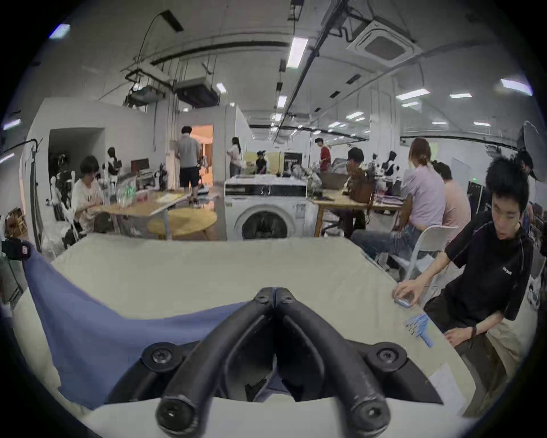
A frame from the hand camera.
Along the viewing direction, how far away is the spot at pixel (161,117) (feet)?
I'd say 13.3 ft.
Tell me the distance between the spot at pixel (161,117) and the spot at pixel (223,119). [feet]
Around 7.7 ft.
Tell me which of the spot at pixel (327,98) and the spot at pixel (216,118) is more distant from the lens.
That would be the spot at pixel (327,98).
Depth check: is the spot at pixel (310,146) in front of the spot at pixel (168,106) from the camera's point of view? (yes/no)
No
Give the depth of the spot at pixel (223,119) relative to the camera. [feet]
Estimated at 16.4 ft.
